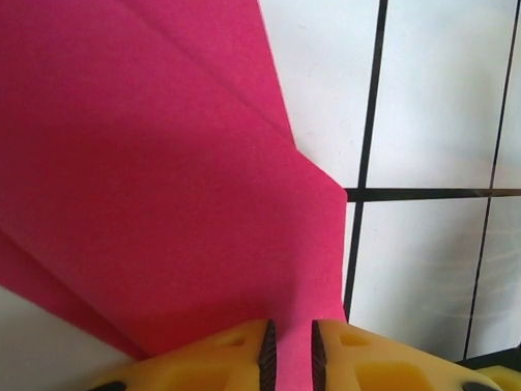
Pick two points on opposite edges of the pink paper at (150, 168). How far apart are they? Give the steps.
True span ~ 4.1 cm
Edges: (59, 278), (220, 84)
Span in the image = sqrt((220 - 59)**2 + (278 - 84)**2) = 252 px
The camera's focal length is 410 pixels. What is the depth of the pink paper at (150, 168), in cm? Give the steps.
Depth = focal length * true span / span in the image = 410 * 4.1 / 252 = 6.7 cm
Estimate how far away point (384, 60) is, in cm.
11.5
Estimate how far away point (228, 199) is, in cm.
7.7
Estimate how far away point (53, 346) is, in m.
0.07
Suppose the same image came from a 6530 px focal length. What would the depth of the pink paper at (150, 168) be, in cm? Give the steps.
Depth = focal length * true span / span in the image = 6530 * 4.1 / 252 = 106.2 cm
